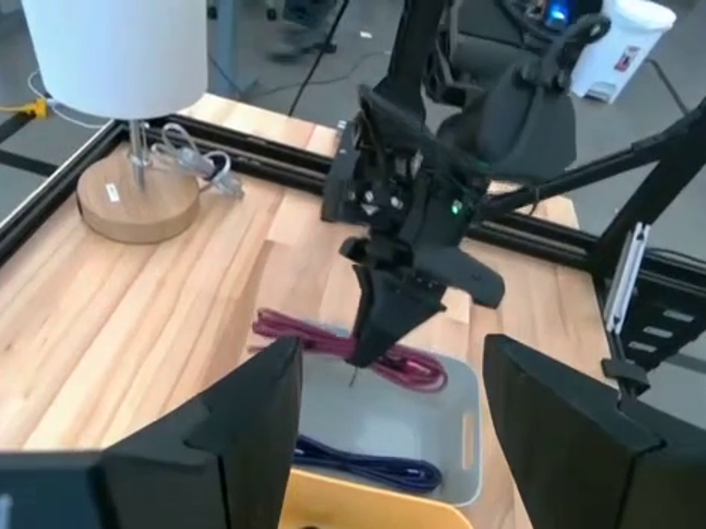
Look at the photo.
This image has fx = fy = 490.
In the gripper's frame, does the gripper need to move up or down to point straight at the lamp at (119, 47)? up
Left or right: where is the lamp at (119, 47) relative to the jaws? left
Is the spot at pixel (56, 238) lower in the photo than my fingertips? no
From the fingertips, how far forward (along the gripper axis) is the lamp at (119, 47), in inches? about 14.1 inches
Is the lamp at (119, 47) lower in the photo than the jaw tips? no
